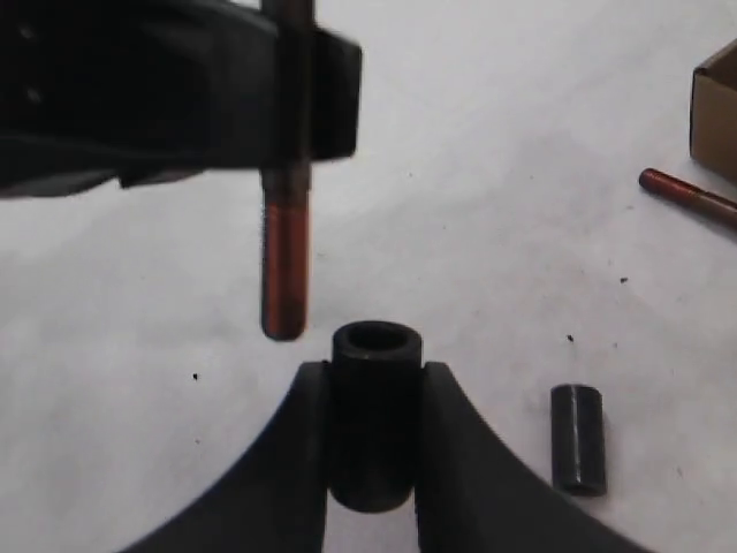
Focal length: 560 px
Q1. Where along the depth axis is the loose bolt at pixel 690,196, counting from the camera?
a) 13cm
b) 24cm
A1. b)

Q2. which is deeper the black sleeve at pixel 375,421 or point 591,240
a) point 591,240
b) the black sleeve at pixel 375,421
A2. a)

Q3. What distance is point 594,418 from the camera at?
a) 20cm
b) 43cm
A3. a)

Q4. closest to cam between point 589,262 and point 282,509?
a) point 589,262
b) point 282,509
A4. b)

